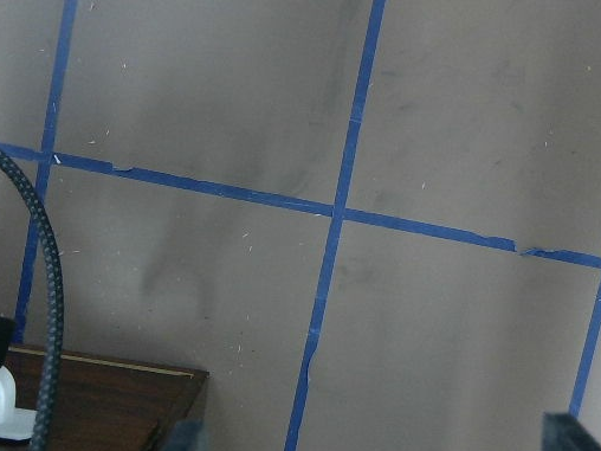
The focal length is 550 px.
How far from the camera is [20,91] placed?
446 millimetres

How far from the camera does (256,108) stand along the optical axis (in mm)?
444

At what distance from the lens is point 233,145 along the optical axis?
44.7 centimetres

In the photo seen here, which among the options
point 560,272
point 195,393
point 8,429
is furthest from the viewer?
point 560,272

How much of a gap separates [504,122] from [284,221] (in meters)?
0.20

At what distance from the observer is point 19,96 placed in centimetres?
44.7

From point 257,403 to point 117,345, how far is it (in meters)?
0.13

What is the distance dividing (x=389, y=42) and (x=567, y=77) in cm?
14.8

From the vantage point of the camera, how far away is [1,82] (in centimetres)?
44.6

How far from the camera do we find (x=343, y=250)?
452mm

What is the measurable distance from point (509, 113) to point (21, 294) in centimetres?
42.5

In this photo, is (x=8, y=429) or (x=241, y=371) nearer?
(x=8, y=429)

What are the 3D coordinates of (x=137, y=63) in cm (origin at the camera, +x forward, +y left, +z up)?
(44.3, 12.8, 12.8)

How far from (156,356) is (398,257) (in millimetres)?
217

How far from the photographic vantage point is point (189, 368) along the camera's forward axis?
463 mm

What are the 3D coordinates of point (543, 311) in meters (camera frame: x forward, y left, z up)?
(0.453, -0.205, -0.073)

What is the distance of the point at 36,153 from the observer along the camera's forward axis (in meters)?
0.45

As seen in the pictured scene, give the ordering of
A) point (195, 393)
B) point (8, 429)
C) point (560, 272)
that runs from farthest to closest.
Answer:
point (560, 272) > point (195, 393) > point (8, 429)

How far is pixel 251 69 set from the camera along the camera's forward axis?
0.44 meters

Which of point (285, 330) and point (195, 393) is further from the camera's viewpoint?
point (285, 330)

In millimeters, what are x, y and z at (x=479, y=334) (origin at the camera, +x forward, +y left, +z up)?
(455, -151, -92)

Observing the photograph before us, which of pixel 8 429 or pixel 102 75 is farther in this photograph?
pixel 102 75

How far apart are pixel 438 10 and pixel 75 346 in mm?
403
